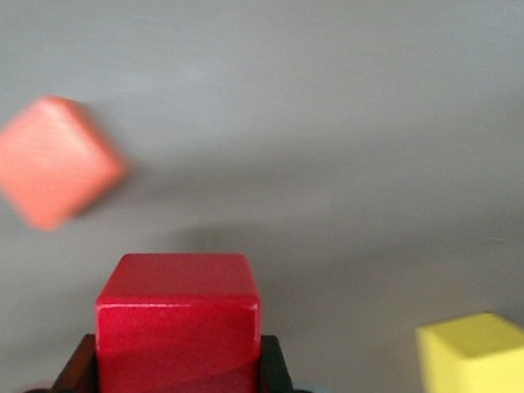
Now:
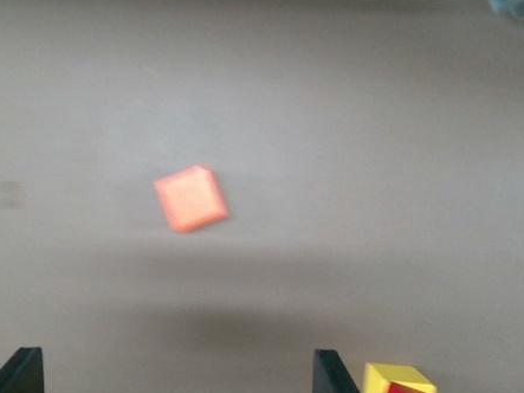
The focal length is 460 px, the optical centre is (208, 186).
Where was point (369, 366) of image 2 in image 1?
[425, 334]
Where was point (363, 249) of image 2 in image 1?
[372, 157]
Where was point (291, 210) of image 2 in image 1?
[238, 129]
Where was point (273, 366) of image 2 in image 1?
hidden
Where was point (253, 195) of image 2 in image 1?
[168, 124]
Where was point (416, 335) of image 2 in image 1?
[483, 264]
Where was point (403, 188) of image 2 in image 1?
[412, 38]
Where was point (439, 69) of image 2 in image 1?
out of view
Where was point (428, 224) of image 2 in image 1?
[465, 86]
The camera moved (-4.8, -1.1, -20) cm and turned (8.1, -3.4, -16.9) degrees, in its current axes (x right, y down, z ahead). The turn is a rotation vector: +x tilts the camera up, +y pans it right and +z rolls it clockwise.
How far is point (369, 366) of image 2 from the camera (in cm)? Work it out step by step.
Same point in image 1: (425, 334)
Lens distortion: small
Corrected for the turn = (425, 334) rotated by (-8.1, 3.4, 16.9) degrees = (407, 483)
Shift in y = 483 − 366 = 117 px
Pixels from centre = 483 − 186 = 297 px
Depth = (focal length × move down − pixels from centre × move ahead) / shift = (460 × (-1.1) − 297 × (-20)) / 117 = (-506 − (-5940)) / 117 = 5434 / 117 = 46.4 cm
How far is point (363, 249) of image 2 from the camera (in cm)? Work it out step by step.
Same point in image 1: (372, 157)
Lens distortion: small
Corrected for the turn = (372, 157) rotated by (-8.1, 3.4, 16.9) degrees = (396, 276)
Shift in x = 396 − 363 = 33 px
Pixels from centre = 396 − 208 = 188 px
Depth = (focal length × move right − pixels from centre × move ahead) / shift = (460 × (-4.8) − 188 × (-20)) / 33 = (-2208 − (-3760)) / 33 = 1552 / 33 = 47.0 cm
